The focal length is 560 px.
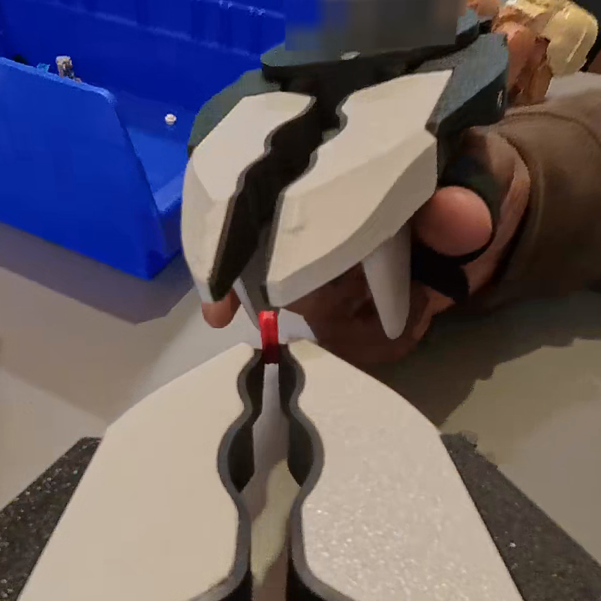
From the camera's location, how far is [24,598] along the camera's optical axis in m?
0.062

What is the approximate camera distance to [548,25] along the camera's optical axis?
1.517ft

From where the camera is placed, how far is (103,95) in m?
0.227

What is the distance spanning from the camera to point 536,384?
0.897 ft

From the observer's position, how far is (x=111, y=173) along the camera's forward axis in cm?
25.5

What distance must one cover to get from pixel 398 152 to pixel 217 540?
3.74 inches

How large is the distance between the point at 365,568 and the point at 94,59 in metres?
0.490

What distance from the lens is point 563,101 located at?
0.303 m

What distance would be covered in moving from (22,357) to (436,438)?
0.221m

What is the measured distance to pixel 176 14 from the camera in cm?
42.4

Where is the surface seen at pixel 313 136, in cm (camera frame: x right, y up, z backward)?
(0.3, 4.5, -17.0)

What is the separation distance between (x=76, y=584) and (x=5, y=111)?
0.253 metres

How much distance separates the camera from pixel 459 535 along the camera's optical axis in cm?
7.4

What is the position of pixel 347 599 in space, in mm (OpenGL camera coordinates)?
(6, -37, -64)

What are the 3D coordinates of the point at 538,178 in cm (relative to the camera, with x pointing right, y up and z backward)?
(10.3, 4.9, -25.9)

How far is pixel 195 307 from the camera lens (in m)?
0.291
